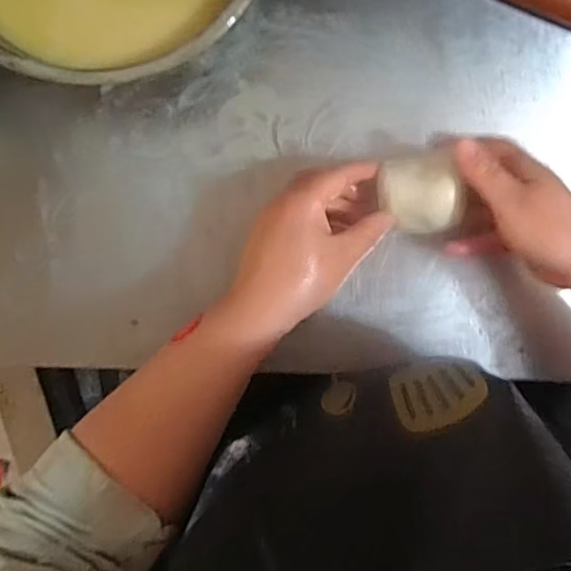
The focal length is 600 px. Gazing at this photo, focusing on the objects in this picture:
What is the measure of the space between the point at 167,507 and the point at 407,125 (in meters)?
0.303

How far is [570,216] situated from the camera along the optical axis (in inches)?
13.46

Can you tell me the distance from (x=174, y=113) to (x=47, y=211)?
117 millimetres

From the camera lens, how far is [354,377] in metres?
0.369

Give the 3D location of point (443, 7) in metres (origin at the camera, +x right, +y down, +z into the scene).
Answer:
(0.122, -0.215, 0.430)

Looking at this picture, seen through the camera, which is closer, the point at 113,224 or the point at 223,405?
the point at 223,405

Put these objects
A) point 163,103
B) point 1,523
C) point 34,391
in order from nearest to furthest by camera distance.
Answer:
1. point 1,523
2. point 163,103
3. point 34,391

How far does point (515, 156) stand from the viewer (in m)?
0.375

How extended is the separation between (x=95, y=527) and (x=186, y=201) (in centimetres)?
21.8

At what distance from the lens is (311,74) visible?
0.440m

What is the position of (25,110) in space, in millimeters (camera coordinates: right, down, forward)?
(-189, -131, 444)

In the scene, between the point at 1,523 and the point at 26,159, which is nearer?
the point at 1,523

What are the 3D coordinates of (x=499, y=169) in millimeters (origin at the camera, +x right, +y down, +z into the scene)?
(136, -75, 362)

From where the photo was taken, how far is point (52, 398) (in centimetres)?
52.3

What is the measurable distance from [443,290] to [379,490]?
0.192 metres

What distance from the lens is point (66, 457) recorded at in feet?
1.148

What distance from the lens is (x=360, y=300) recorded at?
45.2 cm

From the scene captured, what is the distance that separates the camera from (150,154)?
0.443m

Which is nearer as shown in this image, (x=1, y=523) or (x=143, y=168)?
(x=1, y=523)

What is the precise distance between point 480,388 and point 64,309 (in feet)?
0.980

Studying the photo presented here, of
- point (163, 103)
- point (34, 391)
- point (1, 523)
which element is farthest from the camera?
point (34, 391)

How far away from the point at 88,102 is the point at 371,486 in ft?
1.082

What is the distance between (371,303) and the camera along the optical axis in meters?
0.453
